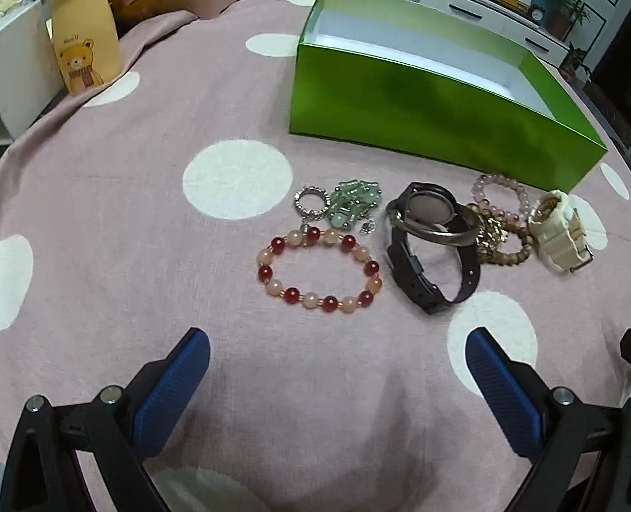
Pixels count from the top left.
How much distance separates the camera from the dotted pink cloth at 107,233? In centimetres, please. 16.2
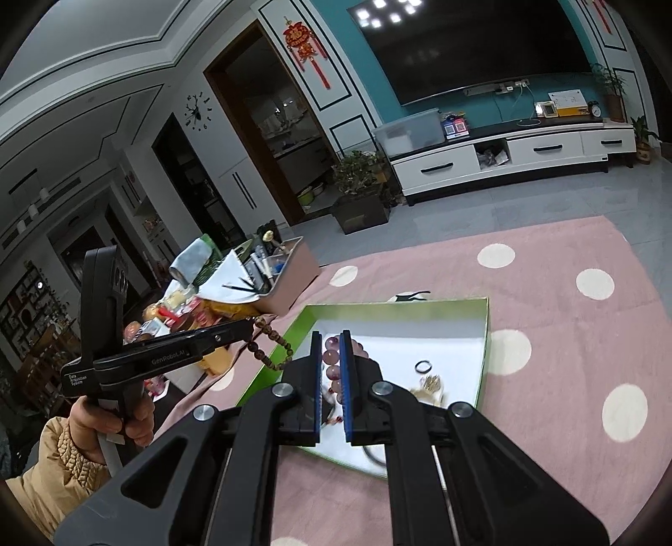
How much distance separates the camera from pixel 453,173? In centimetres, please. 152.6
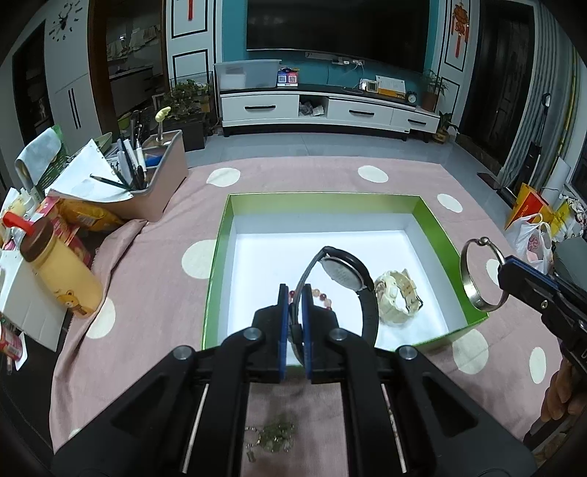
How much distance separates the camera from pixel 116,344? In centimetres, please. 18.6
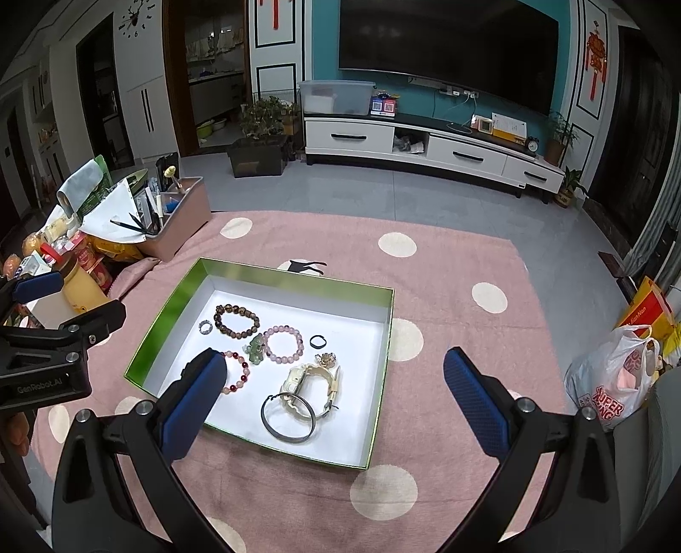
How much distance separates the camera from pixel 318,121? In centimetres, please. 152.3
